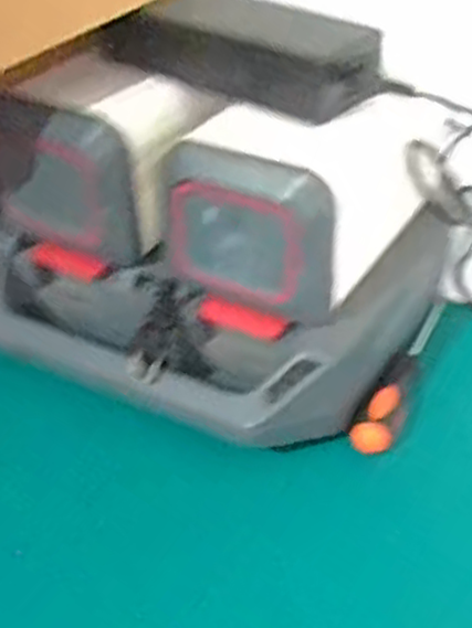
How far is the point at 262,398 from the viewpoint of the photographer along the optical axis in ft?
1.530

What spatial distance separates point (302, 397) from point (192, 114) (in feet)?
0.624

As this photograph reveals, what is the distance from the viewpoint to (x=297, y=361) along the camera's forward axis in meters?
0.467

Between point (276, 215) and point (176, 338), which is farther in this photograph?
point (176, 338)

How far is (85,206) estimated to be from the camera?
0.530m

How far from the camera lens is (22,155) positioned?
53.4cm

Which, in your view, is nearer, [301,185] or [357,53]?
[301,185]

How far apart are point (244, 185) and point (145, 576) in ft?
0.955

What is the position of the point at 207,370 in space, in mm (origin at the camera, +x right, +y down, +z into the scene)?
(-18, 38, 520)

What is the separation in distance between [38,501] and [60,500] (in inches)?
0.59

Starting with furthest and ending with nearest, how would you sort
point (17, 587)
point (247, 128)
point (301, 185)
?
point (17, 587)
point (247, 128)
point (301, 185)

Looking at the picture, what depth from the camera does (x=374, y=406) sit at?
0.495 m

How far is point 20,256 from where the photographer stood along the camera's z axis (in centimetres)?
56.9

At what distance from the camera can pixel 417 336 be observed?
0.585m

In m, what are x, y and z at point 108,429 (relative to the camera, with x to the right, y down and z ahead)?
(-0.086, 0.080, 0.546)

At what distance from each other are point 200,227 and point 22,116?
13.0 cm

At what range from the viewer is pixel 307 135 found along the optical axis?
1.654 ft

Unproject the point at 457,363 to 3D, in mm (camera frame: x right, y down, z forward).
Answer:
(161, 37, 576)

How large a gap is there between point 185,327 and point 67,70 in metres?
0.162

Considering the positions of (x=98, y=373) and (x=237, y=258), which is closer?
(x=237, y=258)

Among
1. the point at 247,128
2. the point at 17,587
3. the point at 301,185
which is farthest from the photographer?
the point at 17,587

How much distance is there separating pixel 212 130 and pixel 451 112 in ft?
0.612

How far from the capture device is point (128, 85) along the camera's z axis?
525mm
